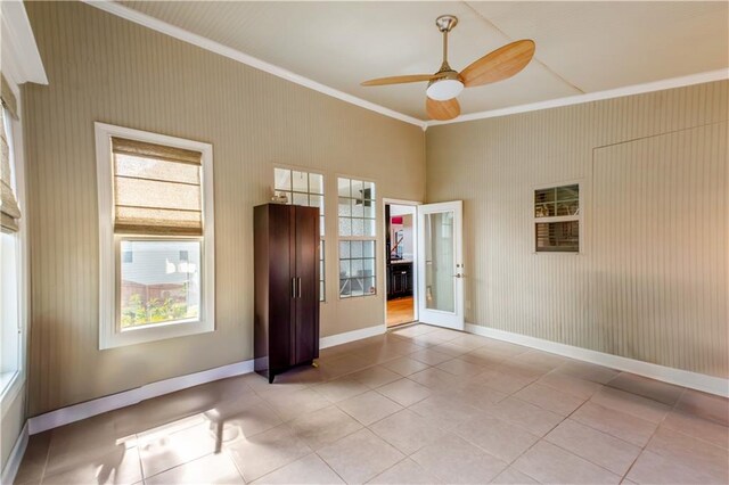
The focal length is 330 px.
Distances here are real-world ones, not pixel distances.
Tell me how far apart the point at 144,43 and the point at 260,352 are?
11.0 ft

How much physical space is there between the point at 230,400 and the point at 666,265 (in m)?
4.73

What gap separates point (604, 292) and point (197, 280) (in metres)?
4.73

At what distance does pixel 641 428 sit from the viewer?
8.73 feet

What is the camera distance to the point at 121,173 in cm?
307

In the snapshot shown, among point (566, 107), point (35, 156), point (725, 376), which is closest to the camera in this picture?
point (35, 156)

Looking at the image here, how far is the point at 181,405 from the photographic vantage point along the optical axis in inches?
120

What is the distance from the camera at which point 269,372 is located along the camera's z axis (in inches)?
140

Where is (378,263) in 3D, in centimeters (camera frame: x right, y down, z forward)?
(23, 34, 535)

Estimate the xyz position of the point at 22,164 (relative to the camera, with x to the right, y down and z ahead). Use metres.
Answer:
(-2.65, -0.60, 2.54)

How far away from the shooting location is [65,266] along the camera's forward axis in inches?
110

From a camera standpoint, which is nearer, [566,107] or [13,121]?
[13,121]

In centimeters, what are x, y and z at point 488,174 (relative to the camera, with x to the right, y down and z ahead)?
(192, -105, 509)

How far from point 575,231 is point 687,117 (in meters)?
1.55

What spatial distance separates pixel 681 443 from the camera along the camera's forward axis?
248 cm

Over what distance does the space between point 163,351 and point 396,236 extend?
772cm

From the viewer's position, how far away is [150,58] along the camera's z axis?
10.5ft

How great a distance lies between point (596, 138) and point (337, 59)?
3.26 meters

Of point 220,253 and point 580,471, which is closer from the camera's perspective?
point 580,471

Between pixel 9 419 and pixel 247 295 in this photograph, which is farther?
pixel 247 295

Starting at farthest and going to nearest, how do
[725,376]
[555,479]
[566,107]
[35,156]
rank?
[566,107] → [725,376] → [35,156] → [555,479]

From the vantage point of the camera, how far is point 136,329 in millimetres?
3119

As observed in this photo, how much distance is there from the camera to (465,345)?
15.6 feet
